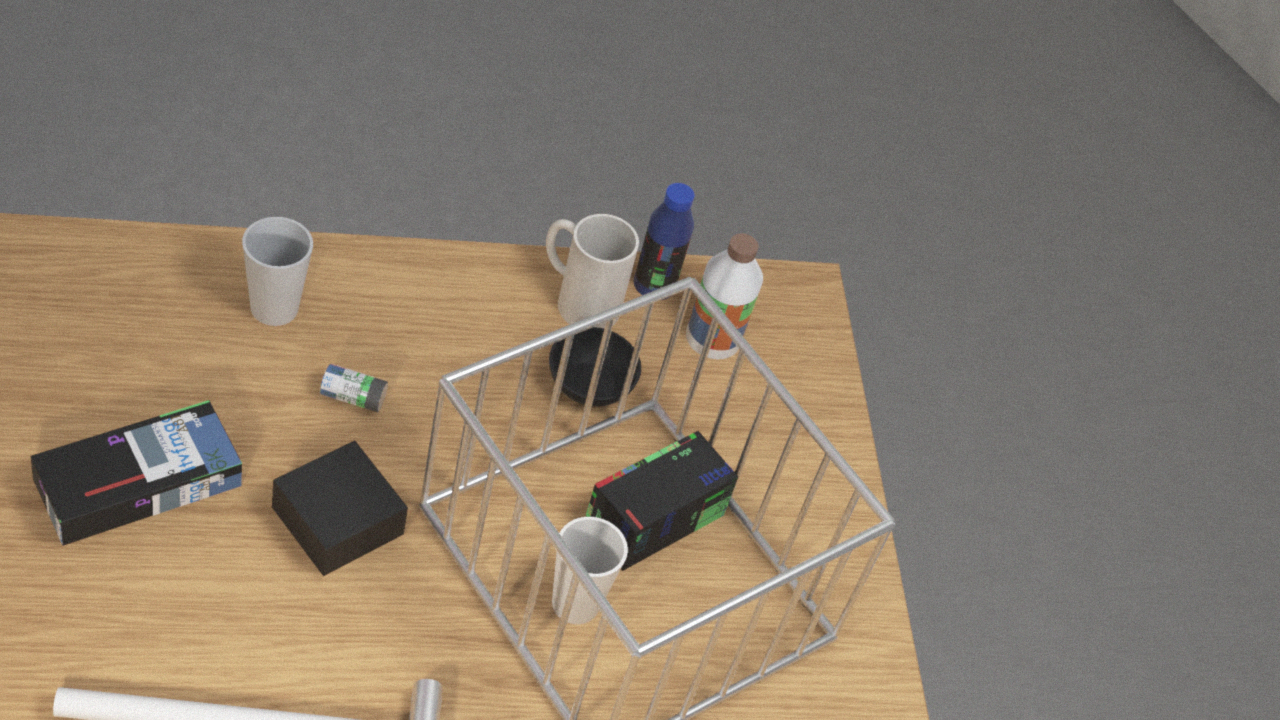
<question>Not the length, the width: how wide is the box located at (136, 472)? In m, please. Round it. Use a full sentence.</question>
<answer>The box located at (136, 472) measures 0.1m across.</answer>
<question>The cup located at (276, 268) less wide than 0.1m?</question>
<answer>yep</answer>
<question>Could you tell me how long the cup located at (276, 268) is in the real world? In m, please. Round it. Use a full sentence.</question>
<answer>In real life, the cup located at (276, 268) is about 0.1m long.</answer>
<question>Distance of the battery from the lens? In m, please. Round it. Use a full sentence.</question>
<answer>From the viewpoint of this photo, the battery is 1.9m away.</answer>
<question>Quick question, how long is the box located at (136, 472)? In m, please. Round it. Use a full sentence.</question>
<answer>The physical length of the box located at (136, 472) comes to roughly 0.2m.</answer>
